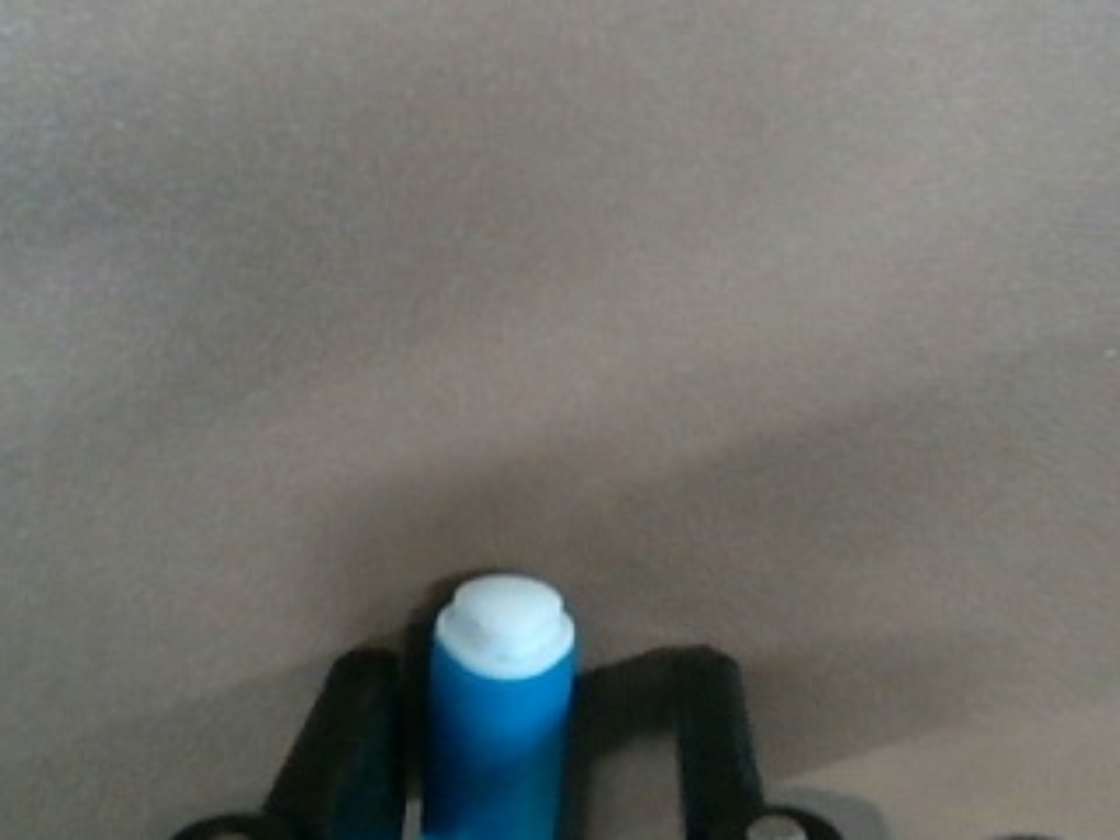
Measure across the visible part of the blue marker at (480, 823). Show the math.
Actual size: about 1.4 cm
Edge pixels: (423, 819), (553, 828)
Size in the image = sqrt((553 - 423)^2 + (828 - 819)^2) = 130 px
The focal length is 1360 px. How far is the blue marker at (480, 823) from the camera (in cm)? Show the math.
Distance from the camera = focal length * actual size / size in the image = 1360 * 1.4 / 130 = 14.6 cm
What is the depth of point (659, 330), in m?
0.146
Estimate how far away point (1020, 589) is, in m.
0.155
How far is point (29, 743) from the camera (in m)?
0.155
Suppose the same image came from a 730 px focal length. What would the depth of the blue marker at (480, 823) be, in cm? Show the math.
Distance from the camera = focal length * actual size / size in the image = 730 * 1.4 / 130 = 7.9 cm
